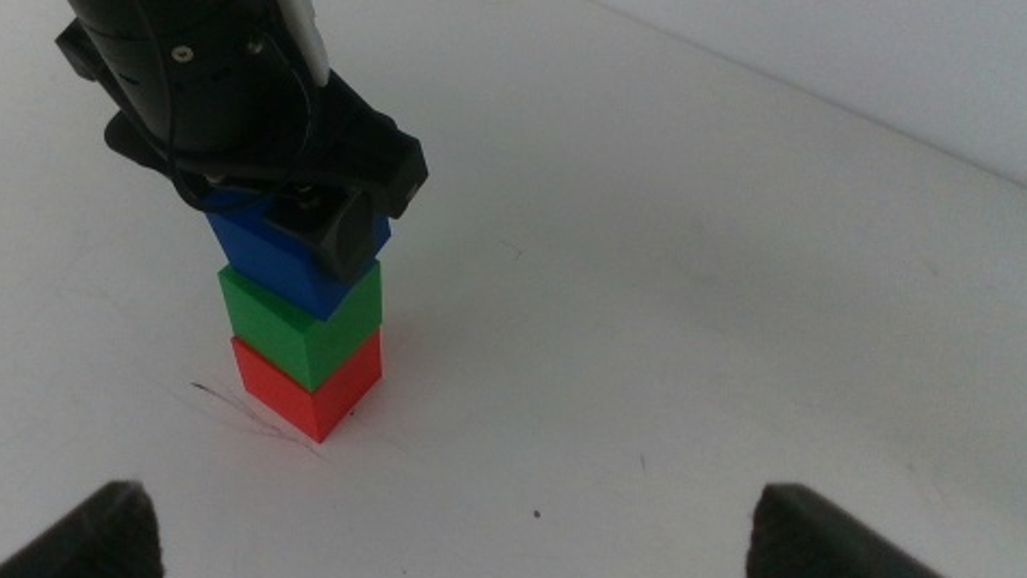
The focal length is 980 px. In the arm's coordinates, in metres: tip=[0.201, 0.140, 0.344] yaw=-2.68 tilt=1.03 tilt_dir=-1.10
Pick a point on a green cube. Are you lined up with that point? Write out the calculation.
Green cube: at (302, 342)
Going straight down, the gripper lands: below the picture
Error right in the picture ≈ -0.054 m
Error up in the picture ≈ 0.189 m
Picture right, in the arm's axes = (cos(yaw), sin(yaw)) = (cos(-2.68), sin(-2.68)) = (-0.895, -0.445)
Picture up, in the arm's axes = (-sin(yaw), cos(yaw)) = (0.445, -0.895)
Move = error right * picture right + error up * picture up = -0.054 * (-0.895, -0.445) + 0.189 * (0.445, -0.895) = (0.132, -0.145) m
Target = tip + move = (0.201, 0.140) + (0.132, -0.145) = (0.333, -0.005) m
Length of the move = sqrt(0.132^2 + (-0.145)^2) = 0.196 m
Lined up (within 0.02 m)? 0.196 >= 0.02, so no
